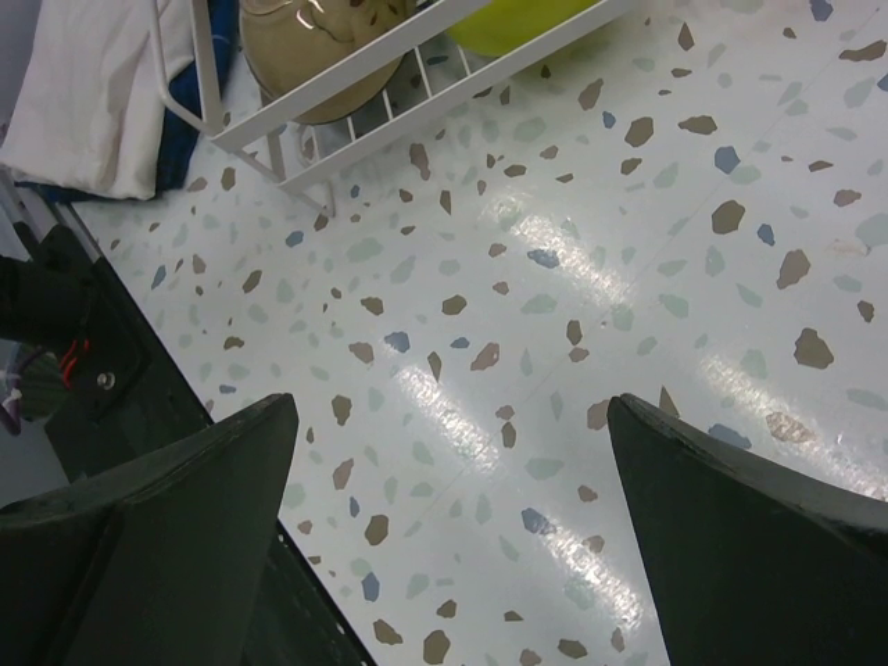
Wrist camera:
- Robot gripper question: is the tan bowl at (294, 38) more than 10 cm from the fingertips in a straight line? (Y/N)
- Y.
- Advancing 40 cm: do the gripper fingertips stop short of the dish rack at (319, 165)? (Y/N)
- N.
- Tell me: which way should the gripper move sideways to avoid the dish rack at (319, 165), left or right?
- Right.
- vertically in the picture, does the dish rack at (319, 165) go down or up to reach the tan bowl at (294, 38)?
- Up.
